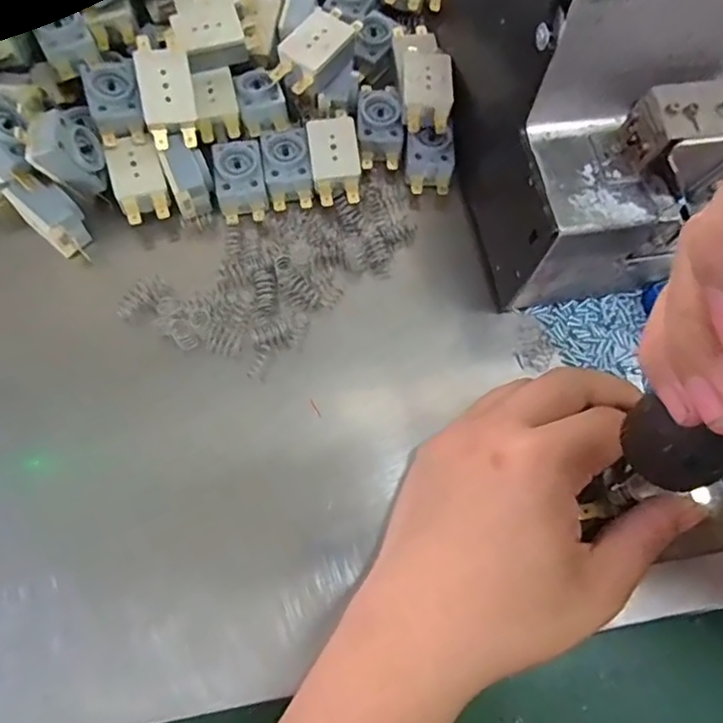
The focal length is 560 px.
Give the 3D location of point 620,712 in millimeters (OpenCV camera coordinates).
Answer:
(119, 161, 259)

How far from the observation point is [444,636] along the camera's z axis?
0.634 ft

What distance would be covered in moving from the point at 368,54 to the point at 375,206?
3.93 inches

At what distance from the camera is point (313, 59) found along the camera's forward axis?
300mm

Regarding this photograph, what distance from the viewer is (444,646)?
0.193 metres

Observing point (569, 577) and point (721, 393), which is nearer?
point (721, 393)

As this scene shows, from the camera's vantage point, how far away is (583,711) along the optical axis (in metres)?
0.257

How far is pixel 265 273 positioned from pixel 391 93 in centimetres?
13.2

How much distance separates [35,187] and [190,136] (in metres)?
0.083

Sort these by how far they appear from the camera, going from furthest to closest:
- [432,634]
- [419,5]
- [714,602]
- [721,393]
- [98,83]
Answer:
[419,5] → [98,83] → [714,602] → [432,634] → [721,393]

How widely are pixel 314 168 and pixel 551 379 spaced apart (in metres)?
0.170

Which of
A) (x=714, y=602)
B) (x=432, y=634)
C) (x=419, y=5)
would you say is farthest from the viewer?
(x=419, y=5)

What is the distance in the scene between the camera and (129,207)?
0.984 ft

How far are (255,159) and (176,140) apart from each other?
0.137 ft

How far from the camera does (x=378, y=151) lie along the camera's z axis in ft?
1.079

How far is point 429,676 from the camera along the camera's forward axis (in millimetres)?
191

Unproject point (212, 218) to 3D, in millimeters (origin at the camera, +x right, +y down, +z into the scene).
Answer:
(-83, -80, 315)

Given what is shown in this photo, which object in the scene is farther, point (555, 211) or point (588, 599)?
point (555, 211)

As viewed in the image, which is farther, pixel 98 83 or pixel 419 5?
pixel 419 5

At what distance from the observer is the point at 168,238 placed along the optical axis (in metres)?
0.327

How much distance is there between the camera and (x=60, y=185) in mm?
294

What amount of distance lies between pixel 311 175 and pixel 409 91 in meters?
0.070

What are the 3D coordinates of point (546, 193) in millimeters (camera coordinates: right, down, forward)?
(77, -70, 236)
